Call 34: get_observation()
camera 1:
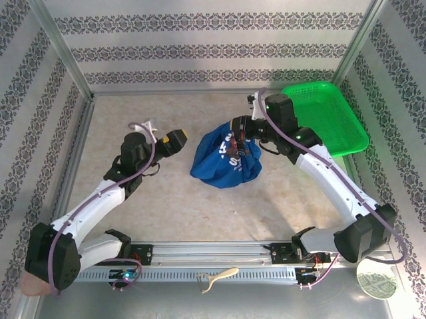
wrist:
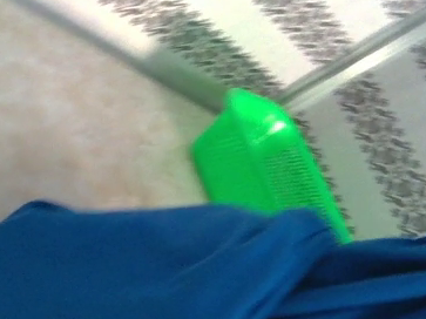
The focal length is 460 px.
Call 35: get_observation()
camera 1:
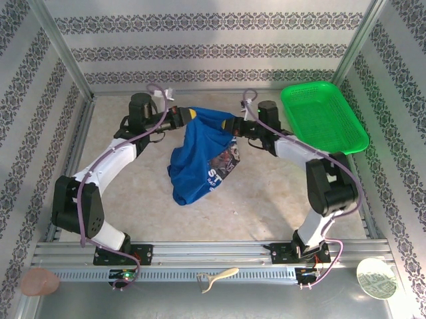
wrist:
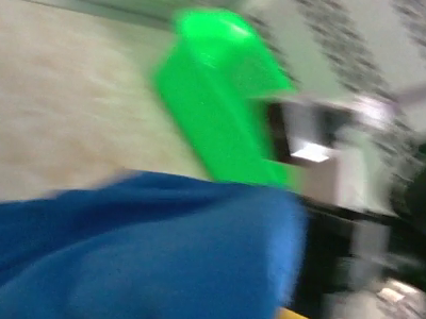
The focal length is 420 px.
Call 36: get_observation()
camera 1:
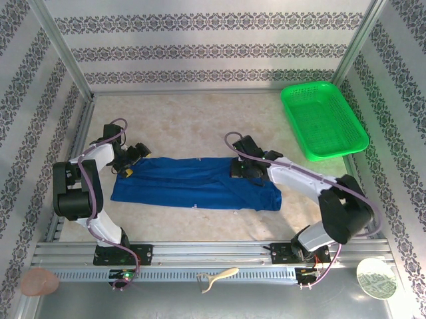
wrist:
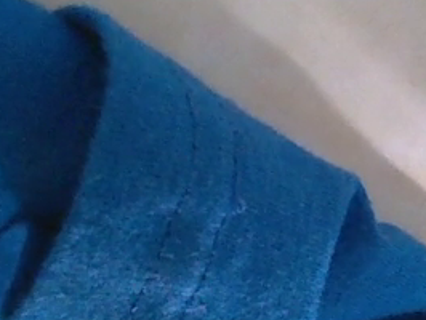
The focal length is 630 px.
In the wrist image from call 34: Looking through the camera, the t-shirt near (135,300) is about 8 in away.
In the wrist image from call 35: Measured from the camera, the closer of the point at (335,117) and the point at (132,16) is the point at (335,117).
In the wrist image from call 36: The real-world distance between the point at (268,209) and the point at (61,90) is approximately 1 in.
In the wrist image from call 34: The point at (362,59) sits 33 in from the camera.
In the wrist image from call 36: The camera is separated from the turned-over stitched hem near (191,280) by 3 in.
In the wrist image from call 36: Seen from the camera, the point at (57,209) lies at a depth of 3 in.
